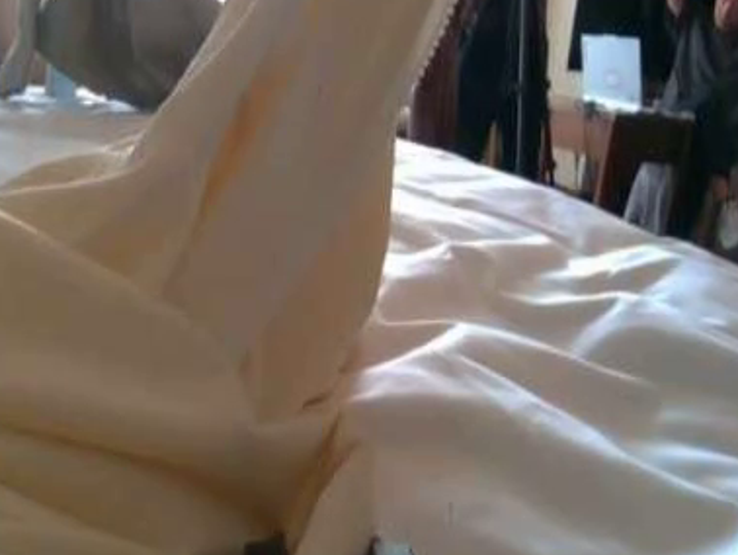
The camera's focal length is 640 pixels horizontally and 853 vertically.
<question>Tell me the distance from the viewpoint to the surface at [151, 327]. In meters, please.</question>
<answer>0.202 meters or so.</answer>
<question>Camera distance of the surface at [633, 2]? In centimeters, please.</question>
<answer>It's about 353.3 centimeters away.</answer>
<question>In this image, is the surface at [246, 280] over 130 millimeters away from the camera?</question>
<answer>Yes.</answer>
